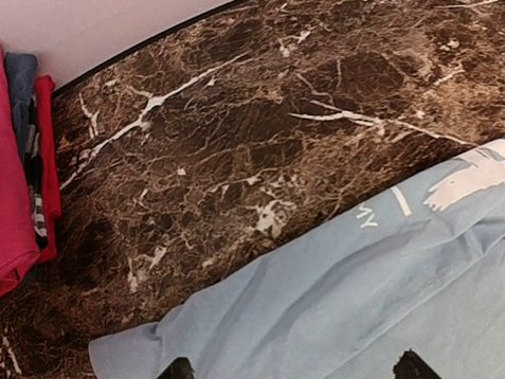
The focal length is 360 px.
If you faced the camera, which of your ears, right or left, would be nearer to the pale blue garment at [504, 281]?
left
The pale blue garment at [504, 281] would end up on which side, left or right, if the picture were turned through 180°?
left
